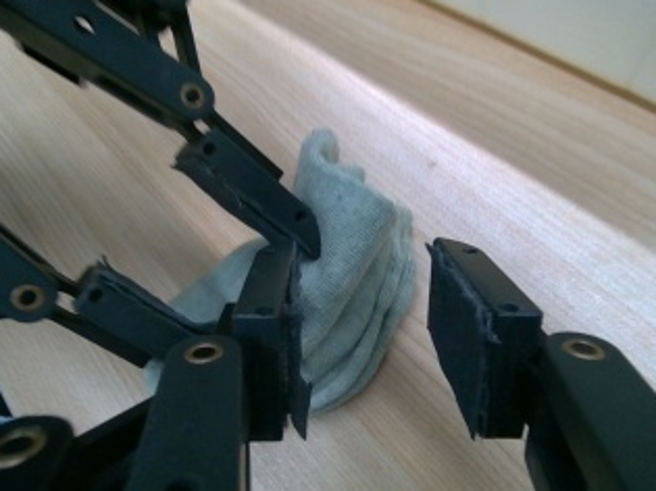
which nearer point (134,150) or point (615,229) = point (615,229)
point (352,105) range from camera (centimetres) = 17.4
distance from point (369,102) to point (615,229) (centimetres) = 9.4
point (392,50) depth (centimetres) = 18.1
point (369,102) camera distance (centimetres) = 17.3
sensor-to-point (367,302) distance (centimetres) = 11.8
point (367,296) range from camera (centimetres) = 12.0
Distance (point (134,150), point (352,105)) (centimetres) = 9.3
